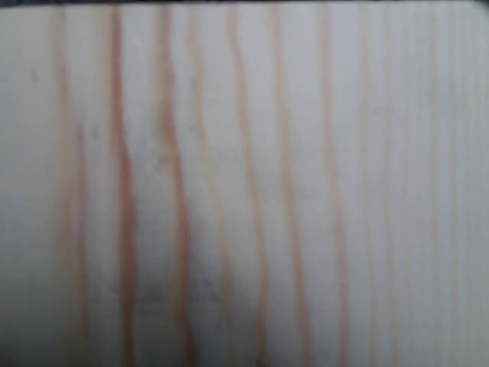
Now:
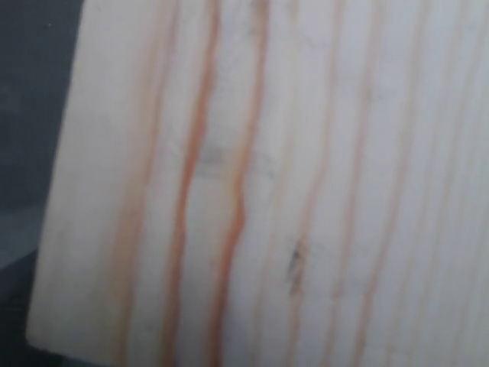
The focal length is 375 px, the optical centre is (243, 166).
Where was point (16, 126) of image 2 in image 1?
out of view
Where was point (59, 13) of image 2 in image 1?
out of view
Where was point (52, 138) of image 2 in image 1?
out of view
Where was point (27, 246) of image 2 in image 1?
out of view
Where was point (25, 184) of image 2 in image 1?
out of view
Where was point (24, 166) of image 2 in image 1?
out of view
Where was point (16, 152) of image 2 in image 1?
out of view
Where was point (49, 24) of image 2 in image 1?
out of view
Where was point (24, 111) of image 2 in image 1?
out of view
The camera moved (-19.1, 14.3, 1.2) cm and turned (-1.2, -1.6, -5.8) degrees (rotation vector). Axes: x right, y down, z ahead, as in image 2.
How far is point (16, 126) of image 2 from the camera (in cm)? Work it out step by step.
Same point in image 1: out of view, so can't triangulate
Depth by eye ≈ 13.7 cm
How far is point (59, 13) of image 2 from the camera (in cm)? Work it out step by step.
Same point in image 1: out of view, so can't triangulate
Depth by eye ≈ 13.4 cm
